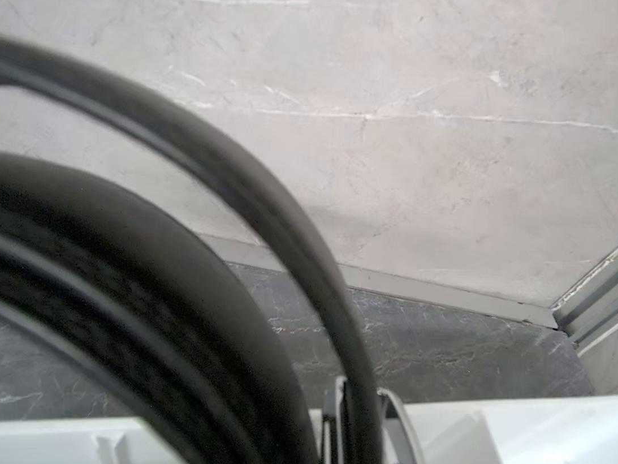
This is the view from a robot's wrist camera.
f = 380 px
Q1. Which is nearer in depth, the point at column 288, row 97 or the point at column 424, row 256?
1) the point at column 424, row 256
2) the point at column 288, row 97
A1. 2

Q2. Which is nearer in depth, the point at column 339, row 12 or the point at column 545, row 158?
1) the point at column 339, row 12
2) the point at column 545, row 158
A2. 1

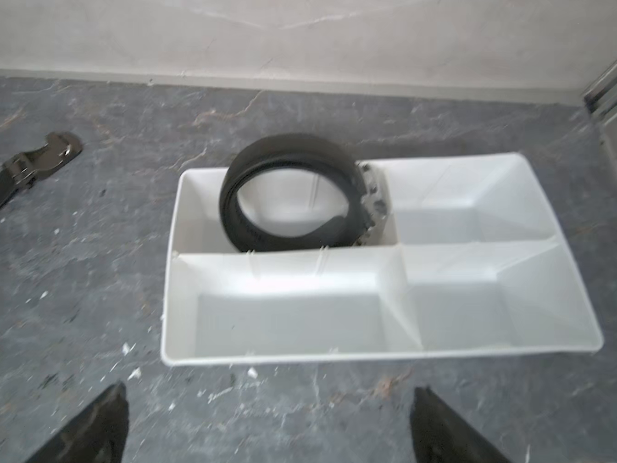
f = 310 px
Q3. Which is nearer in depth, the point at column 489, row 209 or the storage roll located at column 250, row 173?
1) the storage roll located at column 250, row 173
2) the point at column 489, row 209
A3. 1

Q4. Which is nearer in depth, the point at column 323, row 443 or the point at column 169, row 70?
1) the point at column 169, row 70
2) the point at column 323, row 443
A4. 2

